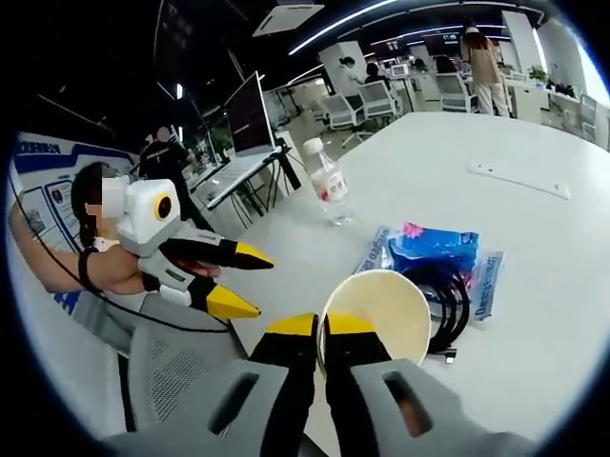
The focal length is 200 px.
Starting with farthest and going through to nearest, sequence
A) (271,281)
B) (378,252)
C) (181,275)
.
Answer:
(271,281), (378,252), (181,275)

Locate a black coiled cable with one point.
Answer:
(443,303)

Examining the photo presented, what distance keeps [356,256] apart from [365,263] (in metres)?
0.038

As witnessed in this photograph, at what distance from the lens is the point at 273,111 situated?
514.4 cm

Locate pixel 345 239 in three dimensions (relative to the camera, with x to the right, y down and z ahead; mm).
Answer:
(58, 33, 368)

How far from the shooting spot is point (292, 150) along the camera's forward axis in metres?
1.985

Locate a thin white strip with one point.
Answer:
(519,179)

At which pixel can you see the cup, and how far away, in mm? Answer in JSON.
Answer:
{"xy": [381, 308], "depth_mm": 112}

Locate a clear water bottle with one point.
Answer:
[329,184]

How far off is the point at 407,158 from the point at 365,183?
16.2cm

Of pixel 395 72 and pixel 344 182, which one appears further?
pixel 395 72

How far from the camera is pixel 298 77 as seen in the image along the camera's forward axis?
15.638 ft

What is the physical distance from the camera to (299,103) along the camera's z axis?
512.1cm

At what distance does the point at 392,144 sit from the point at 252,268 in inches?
24.88

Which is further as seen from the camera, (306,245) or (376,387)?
(306,245)

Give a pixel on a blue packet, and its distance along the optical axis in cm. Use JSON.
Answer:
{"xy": [434, 246], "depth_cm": 23.8}

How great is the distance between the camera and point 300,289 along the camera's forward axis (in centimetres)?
31.6

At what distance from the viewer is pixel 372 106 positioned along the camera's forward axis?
2.462 meters

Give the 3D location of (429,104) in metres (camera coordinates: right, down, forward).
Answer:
(2.866, -2.925, 3.782)

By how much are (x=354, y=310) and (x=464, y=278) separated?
0.171 meters

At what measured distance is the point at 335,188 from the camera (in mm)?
353

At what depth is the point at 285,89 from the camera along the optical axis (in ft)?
16.043
